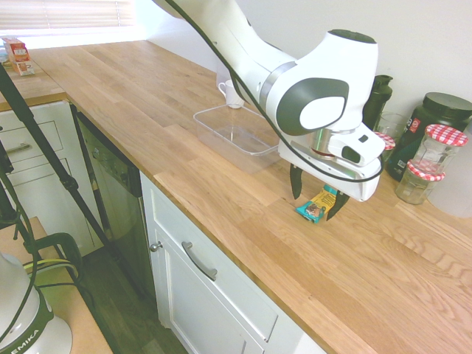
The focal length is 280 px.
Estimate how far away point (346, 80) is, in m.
0.38
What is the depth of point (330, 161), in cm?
50.2
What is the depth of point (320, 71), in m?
0.37
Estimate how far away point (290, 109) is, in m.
0.36
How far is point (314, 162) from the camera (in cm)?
52.9
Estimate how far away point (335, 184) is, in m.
0.52
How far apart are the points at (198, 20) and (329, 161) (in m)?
0.32
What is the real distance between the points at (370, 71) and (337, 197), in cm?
23.4
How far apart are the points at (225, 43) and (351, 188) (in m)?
0.31
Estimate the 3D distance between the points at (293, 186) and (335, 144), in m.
0.18
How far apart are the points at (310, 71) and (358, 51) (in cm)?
7.0
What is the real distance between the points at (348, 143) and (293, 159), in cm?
13.8
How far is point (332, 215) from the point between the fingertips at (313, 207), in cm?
5.5
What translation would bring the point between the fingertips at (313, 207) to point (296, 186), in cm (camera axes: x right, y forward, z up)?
-3.8, -0.5, 4.5
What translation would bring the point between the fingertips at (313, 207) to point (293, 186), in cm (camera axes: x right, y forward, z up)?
-4.1, 0.0, 4.5
